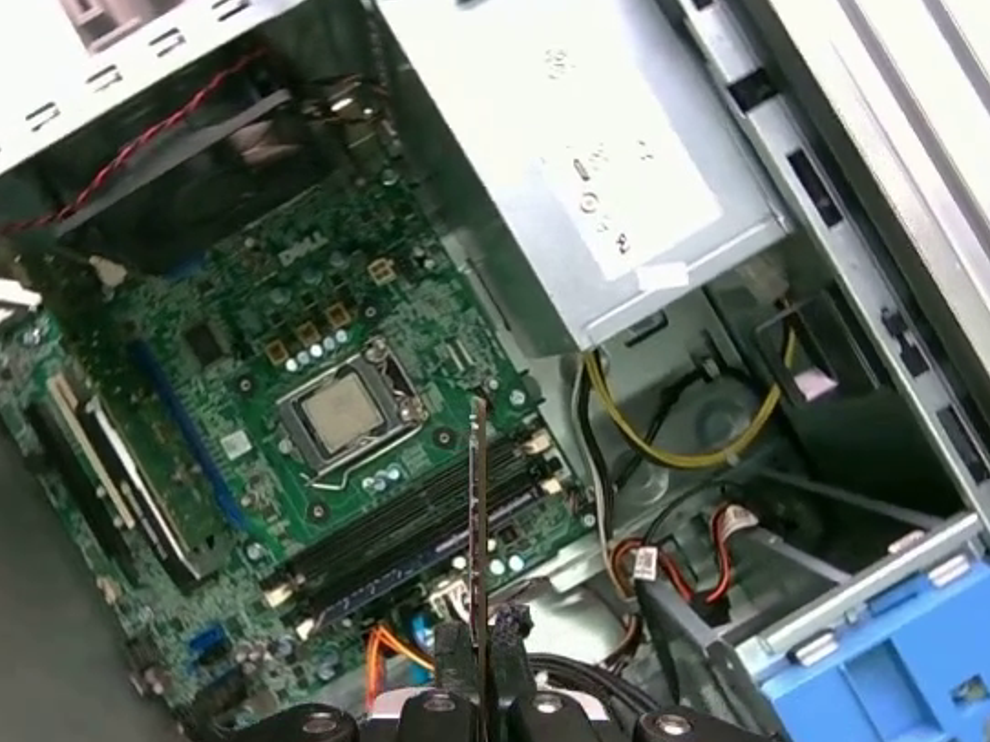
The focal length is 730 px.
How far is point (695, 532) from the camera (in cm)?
37.8
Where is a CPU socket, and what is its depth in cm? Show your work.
Location: (358, 406)
Edges: (294, 445), (408, 376)
Size in the image = sqrt((408 - 294)^2 + (445 - 376)^2) = 133 px
Actual size: about 6.8 cm
Depth = focal length * actual size / size in the image = 730 * 6.8 / 133 = 37.3 cm
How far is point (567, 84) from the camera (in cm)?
23.2
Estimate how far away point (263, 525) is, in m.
0.37
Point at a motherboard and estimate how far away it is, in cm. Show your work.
Location: (238, 424)
Edges: (68, 529), (484, 315)
Size in the image = sqrt((484 - 68)^2 + (529 - 315)^2) = 468 px
Actual size: about 24.3 cm
Depth = focal length * actual size / size in the image = 730 * 24.3 / 468 = 37.9 cm
